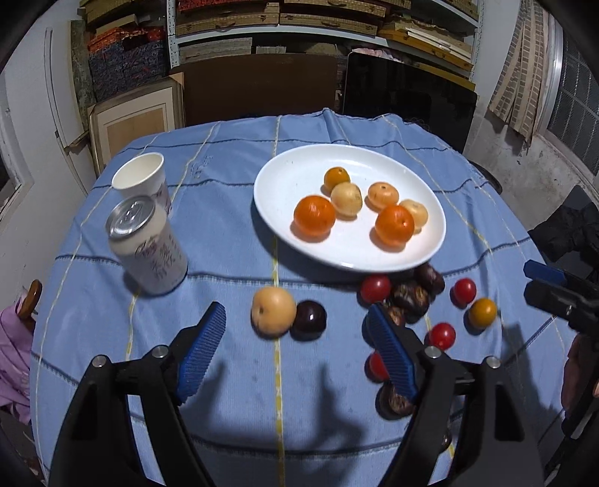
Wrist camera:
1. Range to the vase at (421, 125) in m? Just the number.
Vase not found
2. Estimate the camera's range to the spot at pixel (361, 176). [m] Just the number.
0.354
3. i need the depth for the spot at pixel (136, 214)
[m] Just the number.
0.162
